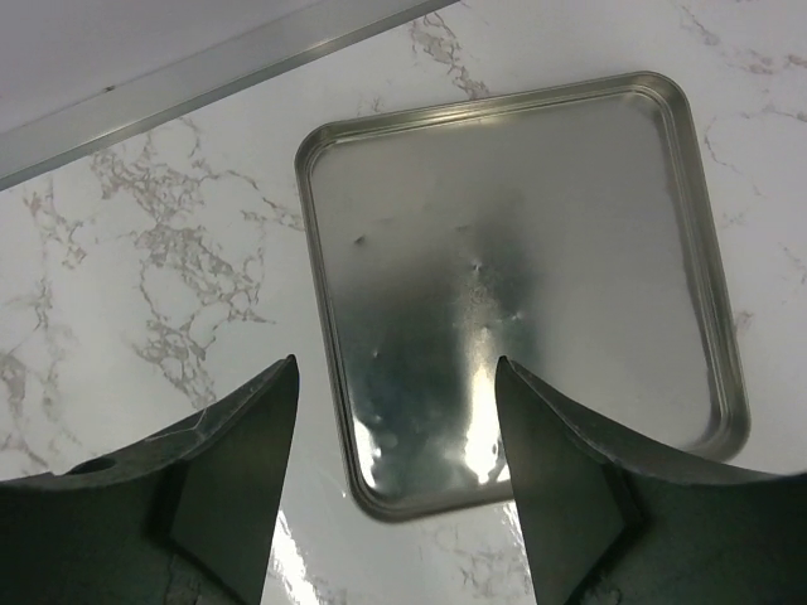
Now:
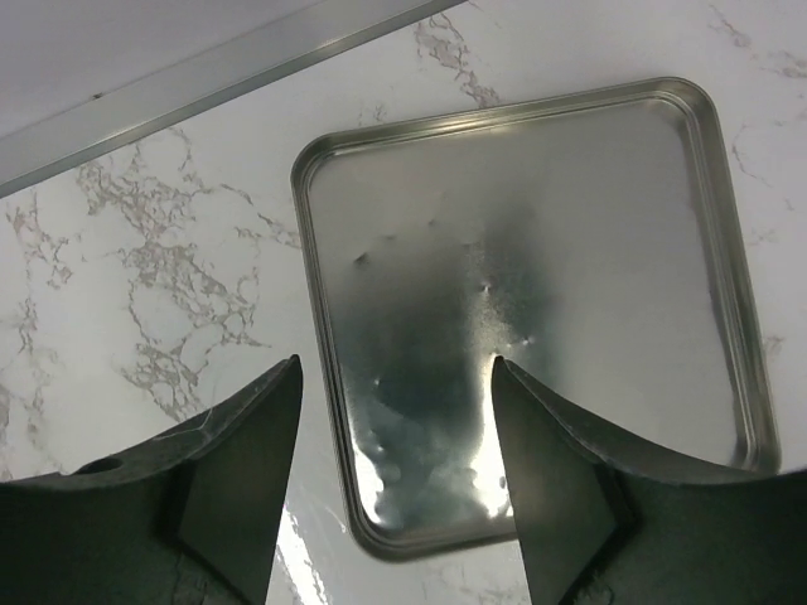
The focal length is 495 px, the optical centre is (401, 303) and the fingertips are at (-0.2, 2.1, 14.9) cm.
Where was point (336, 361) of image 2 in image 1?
[336, 335]
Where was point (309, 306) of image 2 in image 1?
[312, 284]
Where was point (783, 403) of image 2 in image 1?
[752, 373]
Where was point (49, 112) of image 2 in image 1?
[65, 103]
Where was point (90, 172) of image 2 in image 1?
[103, 158]
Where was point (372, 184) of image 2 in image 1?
[370, 171]
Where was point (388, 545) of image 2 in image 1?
[386, 508]
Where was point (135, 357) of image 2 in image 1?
[146, 333]
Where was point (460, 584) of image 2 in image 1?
[454, 545]
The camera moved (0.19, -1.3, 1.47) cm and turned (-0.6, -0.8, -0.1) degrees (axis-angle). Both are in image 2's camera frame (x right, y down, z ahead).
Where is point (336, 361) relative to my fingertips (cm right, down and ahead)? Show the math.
Match in image 1: (336, 335)
Lens distortion: small
With the camera's turn undone = (336, 335) rotated by (0.6, 0.8, 0.1) degrees = (343, 330)
Shift in y = 330 - 361 = -31 px
Pixels from centre = 330 - 303 = 27 px
Depth = (focal length * move down - pixels from centre * move ahead) / shift = (495 * (-1.3) - 27 * 1.47) / (-31) = (-643.5 - 39.69) / (-31) = -683.19 / (-31) = 22.0 cm
Right of the camera = (x - centre x) * depth / focal length = (336 - 401) * 22.0 / 495 = -2.9 cm
Down from the camera = (y - centre y) * depth / focal length = (361 - 303) * 22.0 / 495 = 2.6 cm
Offset = (right, down, depth) - fingertips = (-2.9, 2.6, 22.0) - (-0.2, 2.1, 14.9) = (-2.7, 0.5, 7.1) cm
Would closing now pinch that exact spot? no
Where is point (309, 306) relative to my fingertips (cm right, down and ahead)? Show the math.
Match in image 1: (312, 284)
Lens distortion: small
With the camera's turn undone = (312, 284) rotated by (0.6, 0.8, 0.1) degrees = (319, 279)
Shift in y = 279 - 306 = -27 px
Pixels from centre = 279 - 303 = -24 px
Depth = (focal length * move down - pixels from centre * move ahead) / shift = (495 * (-1.3) - (-24) * 1.47) / (-27) = (-643.5 - (-35.28)) / (-27) = -608.22 / (-27) = 22.5 cm
Right of the camera = (x - centre x) * depth / focal length = (309 - 401) * 22.5 / 495 = -4.2 cm
Down from the camera = (y - centre y) * depth / focal length = (306 - 303) * 22.5 / 495 = 0.1 cm
Offset = (right, down, depth) - fingertips = (-4.2, 0.1, 22.5) - (-0.2, 2.1, 14.9) = (-4.0, -2.0, 7.6) cm
Would closing now pinch that exact spot? no
